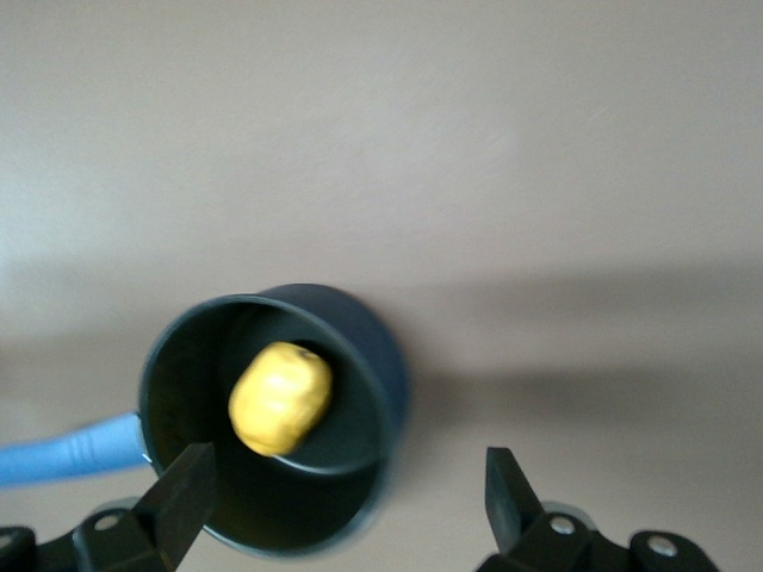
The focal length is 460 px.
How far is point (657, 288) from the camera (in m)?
0.286
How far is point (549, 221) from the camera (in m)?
0.296
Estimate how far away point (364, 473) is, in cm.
33.2
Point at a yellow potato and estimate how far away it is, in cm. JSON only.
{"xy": [281, 393], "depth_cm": 31.3}
